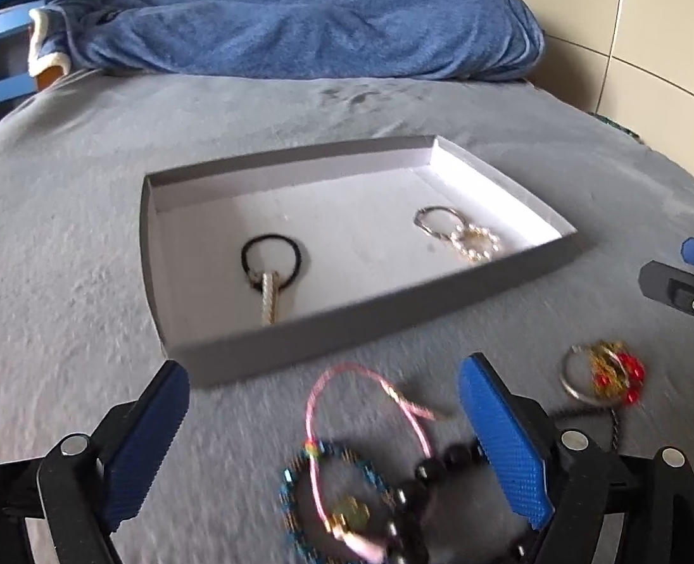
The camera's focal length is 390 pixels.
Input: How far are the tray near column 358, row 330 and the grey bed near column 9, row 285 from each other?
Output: approximately 25.4 centimeters
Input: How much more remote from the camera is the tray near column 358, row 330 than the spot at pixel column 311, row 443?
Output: approximately 5.2 centimeters
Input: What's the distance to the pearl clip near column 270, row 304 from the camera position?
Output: approximately 22.5 centimeters
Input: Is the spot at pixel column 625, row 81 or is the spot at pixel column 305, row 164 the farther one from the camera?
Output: the spot at pixel column 625, row 81
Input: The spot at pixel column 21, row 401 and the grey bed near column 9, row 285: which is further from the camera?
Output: the grey bed near column 9, row 285
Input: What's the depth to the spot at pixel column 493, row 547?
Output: approximately 12.9 centimeters
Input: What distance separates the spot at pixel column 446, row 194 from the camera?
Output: approximately 35.5 centimeters
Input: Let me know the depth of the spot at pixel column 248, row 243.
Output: approximately 27.0 centimeters
